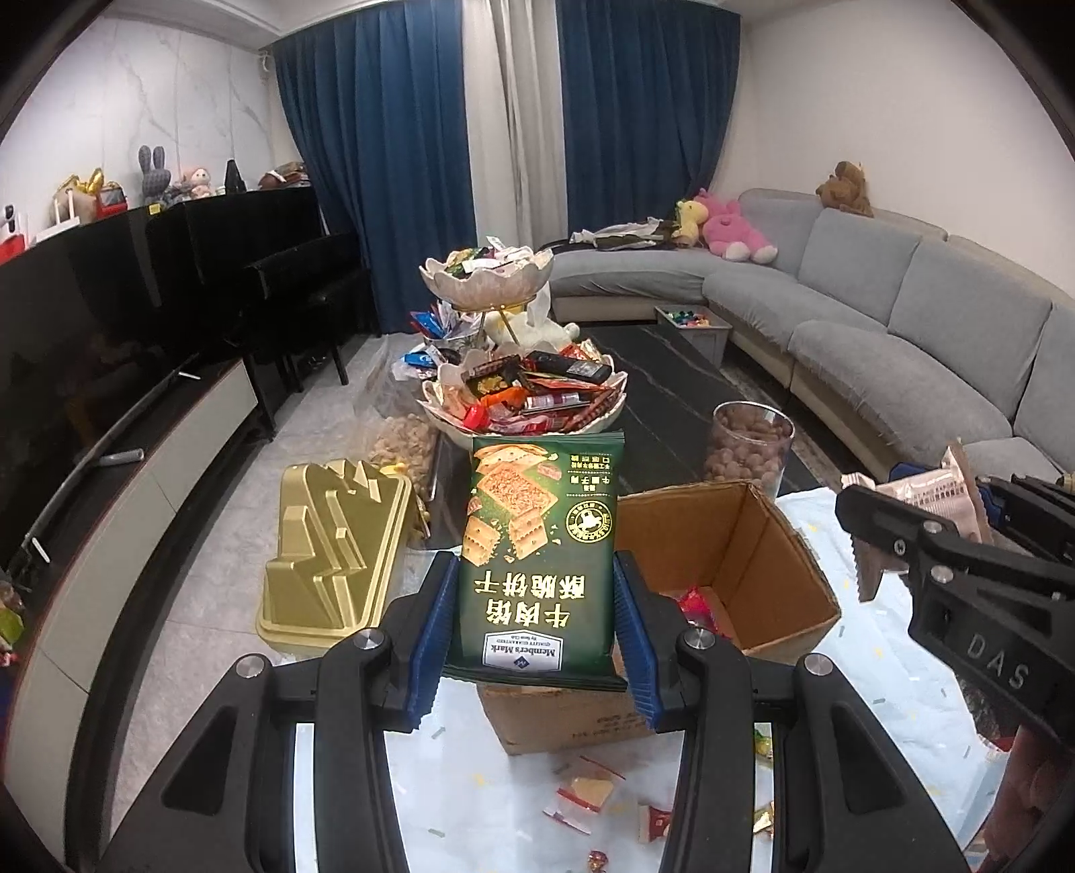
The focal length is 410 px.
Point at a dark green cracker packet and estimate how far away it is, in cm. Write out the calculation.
Location: (538, 558)
Edges: (460, 562), (613, 562)
Size in the image = 613 - 460 = 153 px
Physical size ≈ 4.3 cm
Depth = focal length * physical size / size in the image = 410 * 4.3 / 153 = 11.5 cm
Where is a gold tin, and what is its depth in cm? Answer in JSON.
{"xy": [336, 551], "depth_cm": 29.9}
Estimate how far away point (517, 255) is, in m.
0.58
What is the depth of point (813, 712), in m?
0.05
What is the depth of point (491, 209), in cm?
212.0
